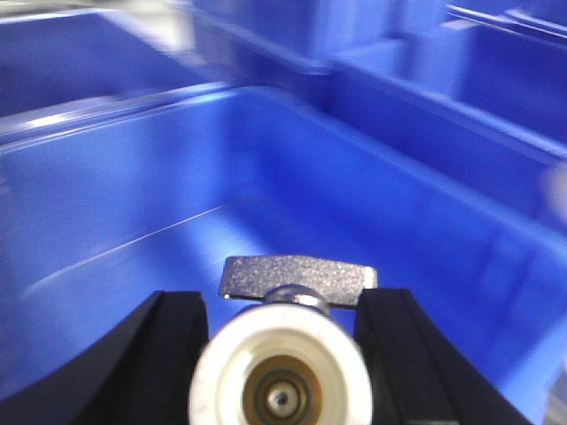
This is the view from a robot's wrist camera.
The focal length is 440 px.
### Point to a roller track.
This image doesn't seem to have a roller track in it.

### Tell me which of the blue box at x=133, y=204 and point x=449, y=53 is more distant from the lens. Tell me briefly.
Looks like point x=449, y=53.

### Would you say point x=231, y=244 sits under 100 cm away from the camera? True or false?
True

